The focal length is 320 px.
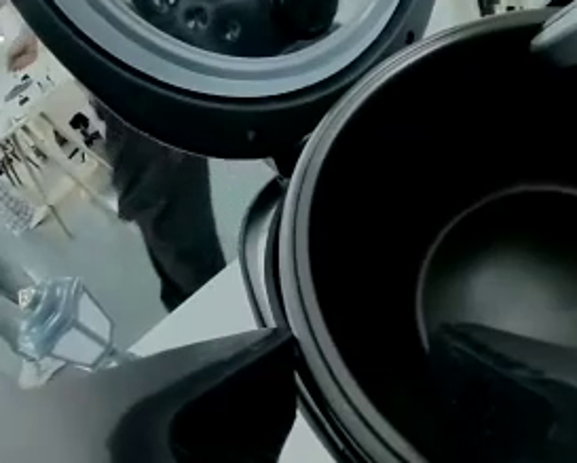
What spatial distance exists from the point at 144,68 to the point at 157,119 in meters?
0.02

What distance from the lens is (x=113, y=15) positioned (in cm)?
10.4

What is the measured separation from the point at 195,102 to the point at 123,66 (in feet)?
0.11

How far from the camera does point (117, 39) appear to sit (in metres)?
0.11

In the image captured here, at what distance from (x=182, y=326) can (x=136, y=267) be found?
1204mm

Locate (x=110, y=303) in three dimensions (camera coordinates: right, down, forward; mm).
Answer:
(-770, 323, 1368)

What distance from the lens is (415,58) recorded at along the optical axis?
11.7cm

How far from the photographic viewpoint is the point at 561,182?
0.440 feet

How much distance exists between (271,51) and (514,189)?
15.4 centimetres

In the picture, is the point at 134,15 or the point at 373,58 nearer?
the point at 134,15

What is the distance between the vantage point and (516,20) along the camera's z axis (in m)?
0.11

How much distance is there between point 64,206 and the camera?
2.02 metres

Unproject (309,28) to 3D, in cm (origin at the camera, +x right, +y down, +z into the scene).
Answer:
(0.8, -11.3, 15.7)

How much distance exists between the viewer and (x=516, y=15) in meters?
0.11

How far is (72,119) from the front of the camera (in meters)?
1.91

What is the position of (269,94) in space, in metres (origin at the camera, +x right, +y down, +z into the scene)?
(-0.012, -0.072, 0.160)

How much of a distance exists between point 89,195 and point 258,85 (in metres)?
2.27

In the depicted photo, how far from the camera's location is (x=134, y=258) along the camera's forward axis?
1.52 m

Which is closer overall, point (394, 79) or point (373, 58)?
point (394, 79)

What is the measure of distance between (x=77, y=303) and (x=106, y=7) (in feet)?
0.75
